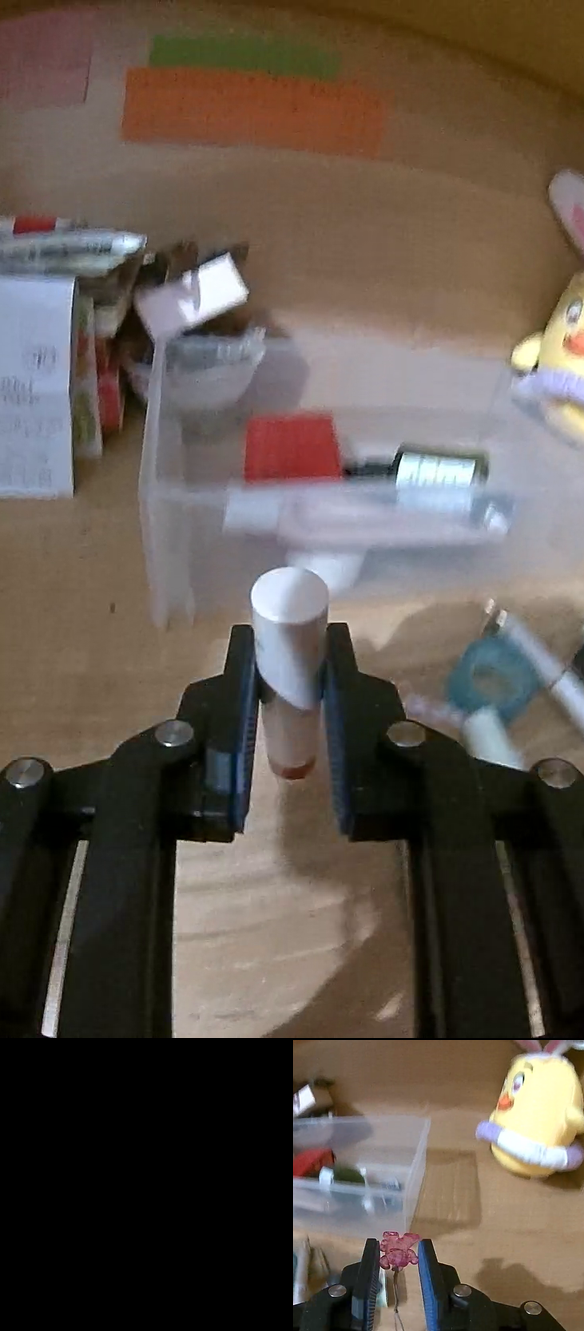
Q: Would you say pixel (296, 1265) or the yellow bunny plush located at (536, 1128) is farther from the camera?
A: The yellow bunny plush located at (536, 1128)
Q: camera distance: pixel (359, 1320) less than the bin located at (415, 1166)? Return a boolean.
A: True
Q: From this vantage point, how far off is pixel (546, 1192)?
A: 30.8 centimeters
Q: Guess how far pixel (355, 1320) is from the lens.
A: 6.5 centimeters
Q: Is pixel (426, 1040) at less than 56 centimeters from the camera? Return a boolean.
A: True
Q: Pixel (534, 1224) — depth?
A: 25.7 centimeters
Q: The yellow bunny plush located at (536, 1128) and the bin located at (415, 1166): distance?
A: 15.6 centimeters
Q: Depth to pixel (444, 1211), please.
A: 27.1 centimeters
